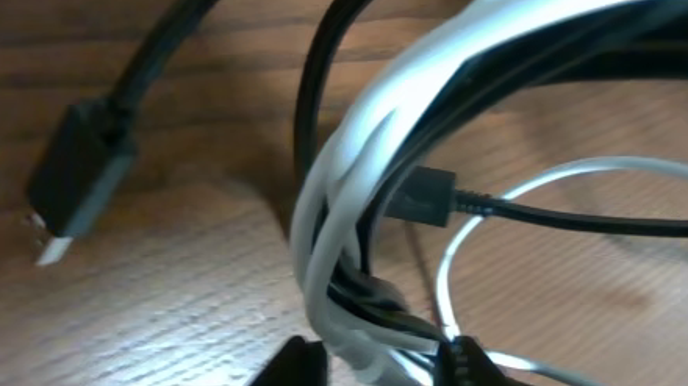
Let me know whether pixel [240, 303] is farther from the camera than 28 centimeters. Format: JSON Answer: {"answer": false}
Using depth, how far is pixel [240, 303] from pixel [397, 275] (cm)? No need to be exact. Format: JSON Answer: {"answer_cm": 5}
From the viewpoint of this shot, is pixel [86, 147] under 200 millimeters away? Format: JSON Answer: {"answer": true}
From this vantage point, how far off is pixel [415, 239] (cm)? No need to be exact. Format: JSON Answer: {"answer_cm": 17}
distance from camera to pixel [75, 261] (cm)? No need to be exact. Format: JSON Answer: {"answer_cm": 12}
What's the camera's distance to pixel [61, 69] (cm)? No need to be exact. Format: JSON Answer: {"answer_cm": 12}
